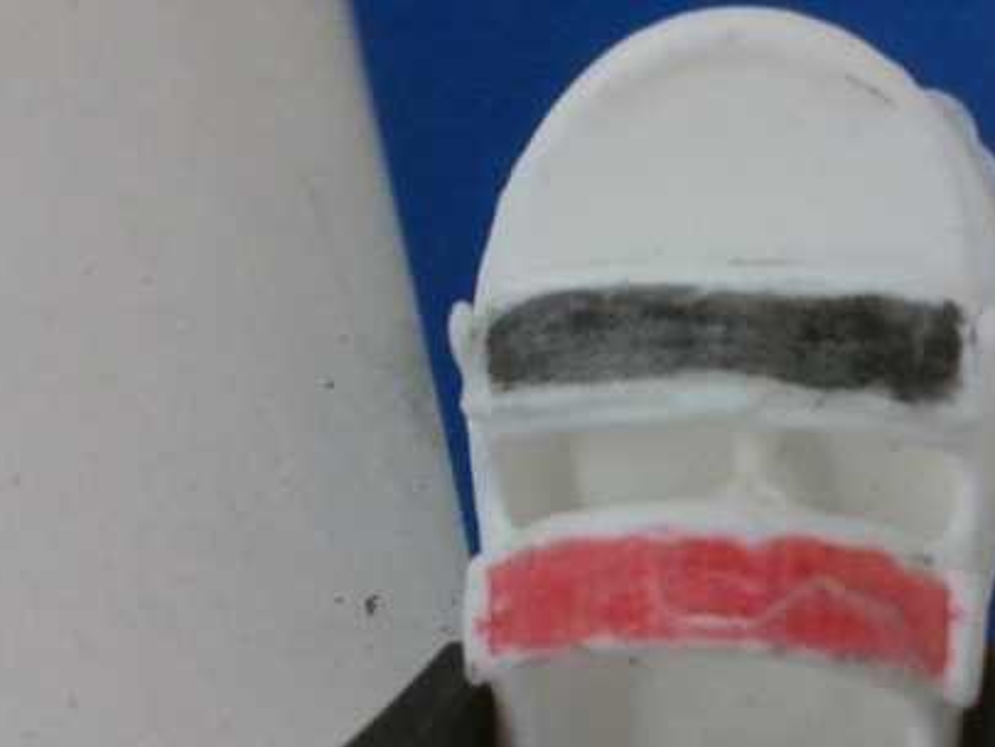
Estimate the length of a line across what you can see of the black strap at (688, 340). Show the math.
Physical size: about 4.2 cm
Endpoints: (487, 335), (961, 349)
Size in the image = sqrt((961 - 487)^2 + (349 - 335)^2) = 474 px
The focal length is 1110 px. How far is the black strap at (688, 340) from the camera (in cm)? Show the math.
Depth = focal length * physical size / size in the image = 1110 * 4.2 / 474 = 9.8 cm
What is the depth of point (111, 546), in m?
0.161
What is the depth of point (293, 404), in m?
0.163
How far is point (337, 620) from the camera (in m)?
0.169
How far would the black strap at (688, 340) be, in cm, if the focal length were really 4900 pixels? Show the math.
Depth = focal length * physical size / size in the image = 4900 * 4.2 / 474 = 43.4 cm
